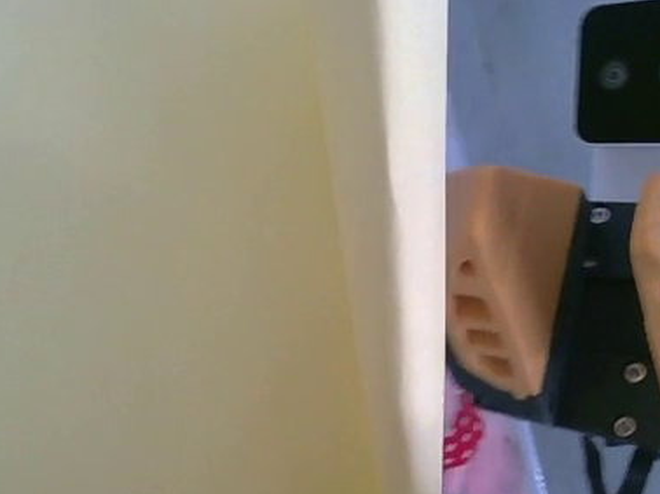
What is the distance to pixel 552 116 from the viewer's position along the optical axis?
71.5 centimetres

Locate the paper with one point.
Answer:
(114, 325)

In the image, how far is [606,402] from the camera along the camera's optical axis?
174 mm

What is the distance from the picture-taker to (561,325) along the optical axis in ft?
0.58

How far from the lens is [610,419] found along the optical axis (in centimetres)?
17.2

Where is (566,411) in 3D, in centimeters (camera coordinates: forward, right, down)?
(18.0, 6.5, 4.5)

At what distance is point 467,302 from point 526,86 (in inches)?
24.70

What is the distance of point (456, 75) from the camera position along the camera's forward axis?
759 millimetres

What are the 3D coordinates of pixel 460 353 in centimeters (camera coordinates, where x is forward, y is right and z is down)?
(16.9, 3.3, 2.7)

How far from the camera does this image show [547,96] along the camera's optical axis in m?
0.72

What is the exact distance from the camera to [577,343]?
0.18 m

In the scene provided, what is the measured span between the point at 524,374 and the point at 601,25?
0.11 metres

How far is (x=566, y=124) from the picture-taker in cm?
70.9

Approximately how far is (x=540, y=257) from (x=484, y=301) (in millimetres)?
24

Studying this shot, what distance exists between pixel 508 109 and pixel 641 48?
21.77 inches
